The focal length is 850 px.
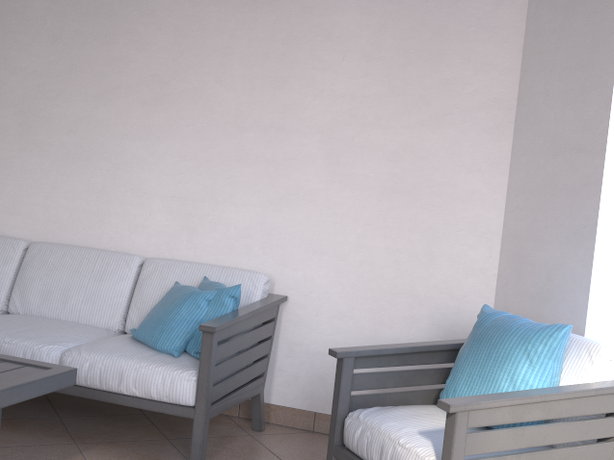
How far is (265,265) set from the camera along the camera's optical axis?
4269mm

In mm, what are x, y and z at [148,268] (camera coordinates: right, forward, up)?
(-775, 4250, -191)

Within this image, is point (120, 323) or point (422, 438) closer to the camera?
point (422, 438)

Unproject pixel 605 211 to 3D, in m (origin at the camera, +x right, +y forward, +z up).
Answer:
(1.19, 3.36, 0.08)

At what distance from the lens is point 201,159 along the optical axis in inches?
172

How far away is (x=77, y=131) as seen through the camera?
462cm

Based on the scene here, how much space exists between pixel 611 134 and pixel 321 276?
1.54 m

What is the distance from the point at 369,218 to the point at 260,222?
1.84 ft

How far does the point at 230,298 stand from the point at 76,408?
107 cm

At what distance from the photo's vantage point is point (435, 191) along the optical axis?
157 inches

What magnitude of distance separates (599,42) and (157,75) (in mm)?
2220

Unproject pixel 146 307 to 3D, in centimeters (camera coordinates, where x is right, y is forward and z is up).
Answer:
(-77, 415, -37)

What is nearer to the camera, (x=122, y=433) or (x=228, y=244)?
(x=122, y=433)

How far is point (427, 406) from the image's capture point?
321cm

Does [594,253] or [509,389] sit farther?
[594,253]

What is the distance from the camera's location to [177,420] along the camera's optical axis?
4.19 m

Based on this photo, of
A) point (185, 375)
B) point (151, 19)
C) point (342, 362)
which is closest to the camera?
point (342, 362)

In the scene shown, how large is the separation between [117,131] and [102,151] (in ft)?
0.44

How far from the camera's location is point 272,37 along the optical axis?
4.24 m

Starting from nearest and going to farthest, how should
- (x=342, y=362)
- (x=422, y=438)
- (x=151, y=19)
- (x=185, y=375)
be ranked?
1. (x=422, y=438)
2. (x=342, y=362)
3. (x=185, y=375)
4. (x=151, y=19)

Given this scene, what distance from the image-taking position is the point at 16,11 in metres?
4.74

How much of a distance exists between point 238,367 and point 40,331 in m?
0.93

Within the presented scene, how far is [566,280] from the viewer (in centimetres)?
349
